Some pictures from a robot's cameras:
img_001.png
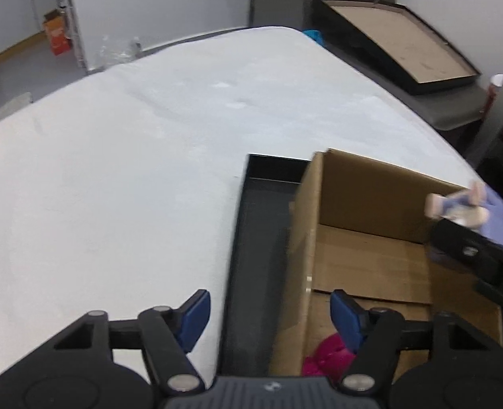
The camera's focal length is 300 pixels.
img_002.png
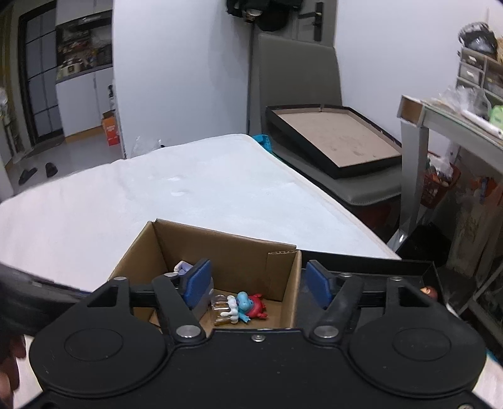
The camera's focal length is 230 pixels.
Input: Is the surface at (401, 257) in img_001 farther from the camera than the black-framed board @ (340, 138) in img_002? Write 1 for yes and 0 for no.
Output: 0
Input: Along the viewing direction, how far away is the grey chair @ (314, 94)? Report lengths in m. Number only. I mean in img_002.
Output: 0.805
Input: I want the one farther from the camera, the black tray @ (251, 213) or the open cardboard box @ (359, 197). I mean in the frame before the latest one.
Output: black tray
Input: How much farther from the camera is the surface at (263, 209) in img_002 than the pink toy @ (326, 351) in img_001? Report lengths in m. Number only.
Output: 0.230
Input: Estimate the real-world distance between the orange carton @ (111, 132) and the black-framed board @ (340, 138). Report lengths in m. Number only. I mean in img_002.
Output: 1.908
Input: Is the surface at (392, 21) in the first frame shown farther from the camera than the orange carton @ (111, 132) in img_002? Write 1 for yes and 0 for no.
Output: 0
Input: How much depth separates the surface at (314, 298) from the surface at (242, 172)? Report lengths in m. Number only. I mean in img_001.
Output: 0.095
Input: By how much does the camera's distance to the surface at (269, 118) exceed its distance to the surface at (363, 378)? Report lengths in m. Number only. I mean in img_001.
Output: 0.338
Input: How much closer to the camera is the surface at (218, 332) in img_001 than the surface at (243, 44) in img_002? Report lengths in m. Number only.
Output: 1.077
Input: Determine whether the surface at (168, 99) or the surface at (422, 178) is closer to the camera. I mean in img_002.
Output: surface at (422, 178)
